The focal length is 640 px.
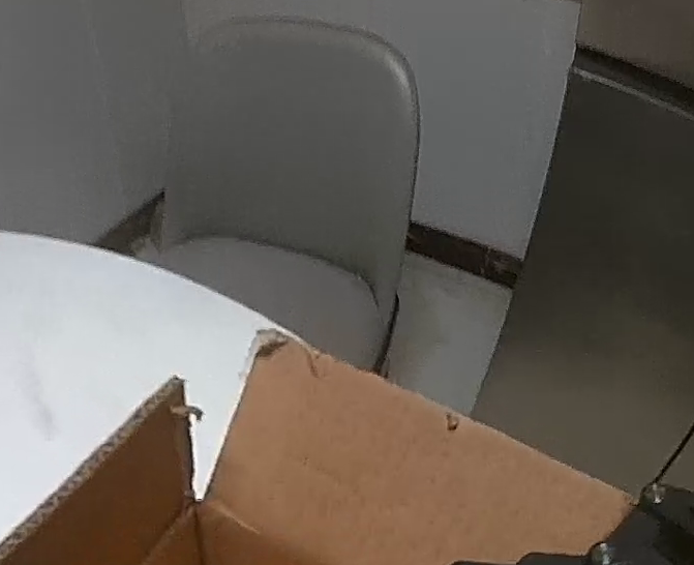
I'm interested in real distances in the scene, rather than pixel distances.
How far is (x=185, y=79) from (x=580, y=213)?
0.643 meters

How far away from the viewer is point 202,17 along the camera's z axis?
1.730m

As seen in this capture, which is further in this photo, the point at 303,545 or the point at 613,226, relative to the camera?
the point at 613,226

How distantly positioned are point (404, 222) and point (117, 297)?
56.8 centimetres

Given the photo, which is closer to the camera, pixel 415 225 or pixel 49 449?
pixel 49 449

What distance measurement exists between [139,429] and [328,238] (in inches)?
33.92

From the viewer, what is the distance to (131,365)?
16.48 inches

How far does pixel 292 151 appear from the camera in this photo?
97.3 cm

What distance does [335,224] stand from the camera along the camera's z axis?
1.001m

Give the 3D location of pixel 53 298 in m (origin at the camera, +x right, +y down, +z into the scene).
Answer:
(-0.233, 0.008, 0.469)

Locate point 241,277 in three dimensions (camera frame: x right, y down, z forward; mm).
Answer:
(-172, -8, 1030)

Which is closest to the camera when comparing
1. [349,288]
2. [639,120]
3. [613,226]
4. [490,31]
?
[639,120]

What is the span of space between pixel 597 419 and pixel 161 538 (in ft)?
3.568

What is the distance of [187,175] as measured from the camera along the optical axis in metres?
1.043

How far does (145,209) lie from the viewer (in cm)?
184.5

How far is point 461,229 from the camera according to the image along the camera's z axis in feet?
6.267

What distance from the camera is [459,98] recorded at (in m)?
1.673

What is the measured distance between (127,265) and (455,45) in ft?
4.371

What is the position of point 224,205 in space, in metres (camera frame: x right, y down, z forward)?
(-0.200, -0.131, 1.052)

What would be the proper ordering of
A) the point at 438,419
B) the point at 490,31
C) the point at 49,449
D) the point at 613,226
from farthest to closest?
the point at 490,31, the point at 613,226, the point at 49,449, the point at 438,419

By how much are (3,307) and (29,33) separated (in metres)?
1.036

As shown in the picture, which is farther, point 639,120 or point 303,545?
point 639,120

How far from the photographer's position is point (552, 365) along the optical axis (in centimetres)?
111.3
